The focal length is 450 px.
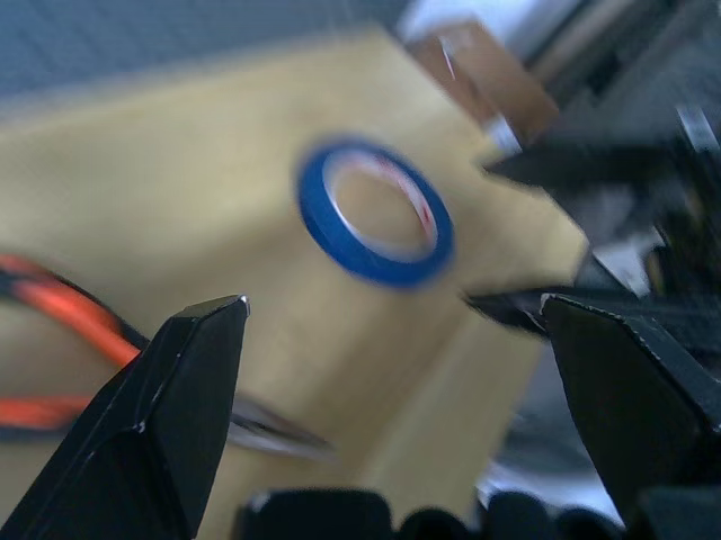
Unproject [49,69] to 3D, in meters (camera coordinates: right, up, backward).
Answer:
(-0.143, 0.093, -0.201)

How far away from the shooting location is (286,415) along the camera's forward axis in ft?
0.641

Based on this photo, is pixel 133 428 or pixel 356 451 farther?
pixel 356 451

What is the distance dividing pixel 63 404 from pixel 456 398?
183 millimetres

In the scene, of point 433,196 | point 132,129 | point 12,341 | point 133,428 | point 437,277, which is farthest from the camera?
point 433,196

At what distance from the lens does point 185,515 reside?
0.068 m

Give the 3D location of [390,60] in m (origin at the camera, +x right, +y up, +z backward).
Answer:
(0.029, 0.204, -0.425)

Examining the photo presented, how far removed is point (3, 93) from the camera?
0.639ft

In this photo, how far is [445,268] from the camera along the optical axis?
297 millimetres

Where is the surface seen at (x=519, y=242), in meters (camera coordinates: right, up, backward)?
(0.128, 0.024, -0.358)

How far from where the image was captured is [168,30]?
237mm

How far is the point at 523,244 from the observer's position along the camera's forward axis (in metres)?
0.358

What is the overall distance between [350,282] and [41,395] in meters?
0.149

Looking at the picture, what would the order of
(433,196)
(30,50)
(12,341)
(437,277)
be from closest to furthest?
(12,341), (30,50), (437,277), (433,196)

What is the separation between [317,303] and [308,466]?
0.265ft

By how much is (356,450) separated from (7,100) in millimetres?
225

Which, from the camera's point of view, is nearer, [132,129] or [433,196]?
[132,129]

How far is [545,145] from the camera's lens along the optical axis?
0.175m

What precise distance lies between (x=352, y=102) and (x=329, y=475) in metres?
0.275

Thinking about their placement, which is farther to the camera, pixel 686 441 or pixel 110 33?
pixel 110 33

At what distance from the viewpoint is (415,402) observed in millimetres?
230

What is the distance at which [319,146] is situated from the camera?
0.301 meters
